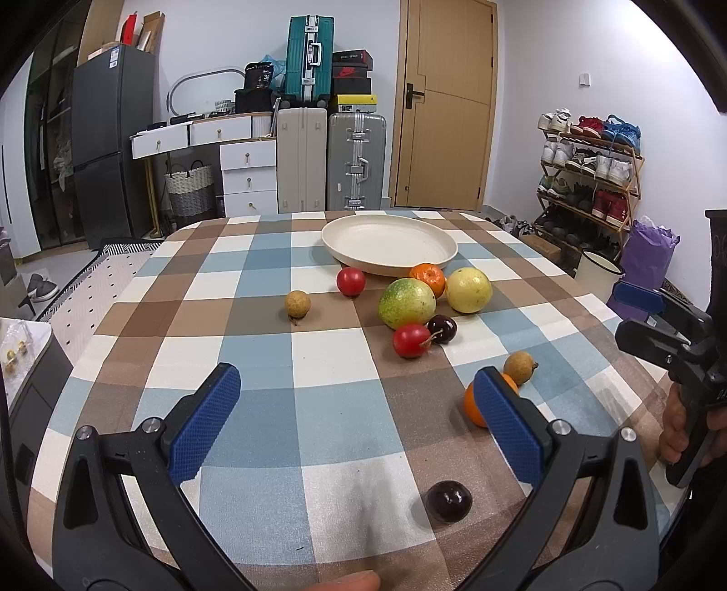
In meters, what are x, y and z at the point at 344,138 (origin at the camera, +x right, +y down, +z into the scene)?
(-0.066, -0.844, 1.469)

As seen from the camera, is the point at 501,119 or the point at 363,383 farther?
the point at 501,119

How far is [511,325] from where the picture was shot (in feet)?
0.881

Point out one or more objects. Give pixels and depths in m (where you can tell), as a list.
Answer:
- dark cherry (449,501): 0.105 m
- small brown longan (520,366): 0.188 m
- red fruit (351,282): 0.291 m
- dark fridge (114,137)
- table stand suitcases (357,159): 1.539 m
- wooden door (448,105): 1.870 m

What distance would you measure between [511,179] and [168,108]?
9.253 feet

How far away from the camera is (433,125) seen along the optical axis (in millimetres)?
1957

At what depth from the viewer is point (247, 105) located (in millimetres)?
1314

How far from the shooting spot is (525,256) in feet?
1.444

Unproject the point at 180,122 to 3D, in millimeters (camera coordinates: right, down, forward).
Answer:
(-1064, -978, 1236)

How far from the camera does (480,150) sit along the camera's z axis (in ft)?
6.976

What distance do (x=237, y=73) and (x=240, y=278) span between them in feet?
6.456

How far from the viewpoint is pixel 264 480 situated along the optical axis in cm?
13.0

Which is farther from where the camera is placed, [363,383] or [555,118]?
[555,118]

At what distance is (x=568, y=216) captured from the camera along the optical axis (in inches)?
53.13

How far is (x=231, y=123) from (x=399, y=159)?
1317mm

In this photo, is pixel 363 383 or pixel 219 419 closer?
pixel 219 419

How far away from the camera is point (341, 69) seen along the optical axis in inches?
54.34

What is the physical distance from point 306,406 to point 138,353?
0.172 m
